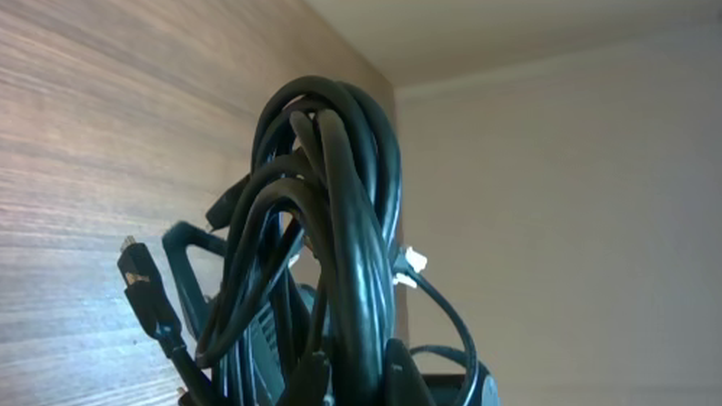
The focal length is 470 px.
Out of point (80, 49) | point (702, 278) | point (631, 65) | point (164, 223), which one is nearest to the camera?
point (80, 49)

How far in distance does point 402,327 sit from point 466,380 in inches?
29.41

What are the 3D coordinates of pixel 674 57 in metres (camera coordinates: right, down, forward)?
(0.582, -0.271, 0.858)

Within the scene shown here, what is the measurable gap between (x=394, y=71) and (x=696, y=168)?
59.7 centimetres

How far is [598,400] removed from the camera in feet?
2.788

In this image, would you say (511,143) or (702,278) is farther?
(511,143)

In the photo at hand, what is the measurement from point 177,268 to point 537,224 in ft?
2.681

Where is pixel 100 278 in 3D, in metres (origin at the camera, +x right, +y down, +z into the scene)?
(-0.211, 0.061, 0.378)

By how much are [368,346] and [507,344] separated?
0.925 m

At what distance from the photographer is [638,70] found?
0.885m

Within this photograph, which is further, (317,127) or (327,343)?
(317,127)

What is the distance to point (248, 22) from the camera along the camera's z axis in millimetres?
596

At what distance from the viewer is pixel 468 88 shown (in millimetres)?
1030

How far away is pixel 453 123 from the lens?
103.6 cm

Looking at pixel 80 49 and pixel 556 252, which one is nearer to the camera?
pixel 80 49

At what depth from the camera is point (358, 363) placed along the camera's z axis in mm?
88

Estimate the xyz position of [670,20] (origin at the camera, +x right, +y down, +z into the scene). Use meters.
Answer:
(0.569, -0.335, 0.849)

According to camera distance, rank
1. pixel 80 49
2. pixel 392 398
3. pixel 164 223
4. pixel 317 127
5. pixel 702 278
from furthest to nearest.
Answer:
pixel 702 278 > pixel 164 223 > pixel 80 49 > pixel 317 127 > pixel 392 398

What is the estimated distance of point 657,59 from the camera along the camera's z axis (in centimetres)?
87.2

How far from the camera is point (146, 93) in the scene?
43.8cm

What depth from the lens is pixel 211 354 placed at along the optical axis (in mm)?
162

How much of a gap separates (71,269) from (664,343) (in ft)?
2.970

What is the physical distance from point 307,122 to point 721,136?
37.35 inches
